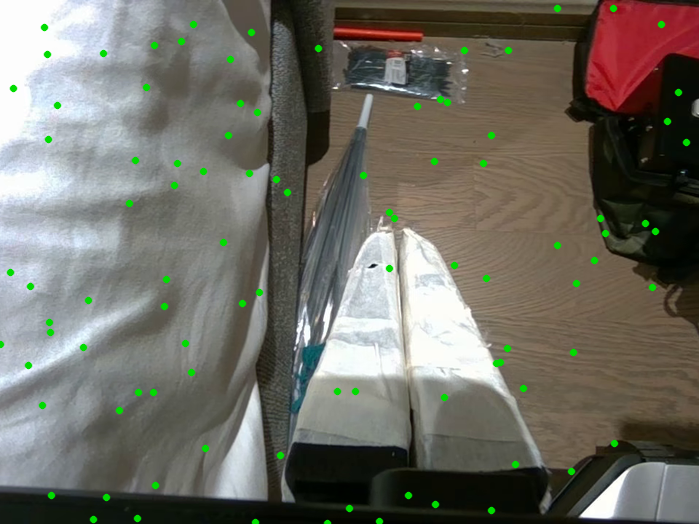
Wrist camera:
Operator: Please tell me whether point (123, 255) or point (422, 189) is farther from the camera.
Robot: Point (422, 189)
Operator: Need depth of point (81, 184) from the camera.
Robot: 6.1 inches
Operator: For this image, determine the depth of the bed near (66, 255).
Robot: 5.8 inches
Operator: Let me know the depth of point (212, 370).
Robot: 9.1 inches
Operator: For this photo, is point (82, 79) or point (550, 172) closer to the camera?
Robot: Point (82, 79)
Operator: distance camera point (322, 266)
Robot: 26.9 inches
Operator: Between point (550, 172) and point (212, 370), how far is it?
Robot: 27.0 inches
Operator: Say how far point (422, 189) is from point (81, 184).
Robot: 25.3 inches
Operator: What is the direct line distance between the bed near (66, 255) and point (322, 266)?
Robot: 21.2 inches
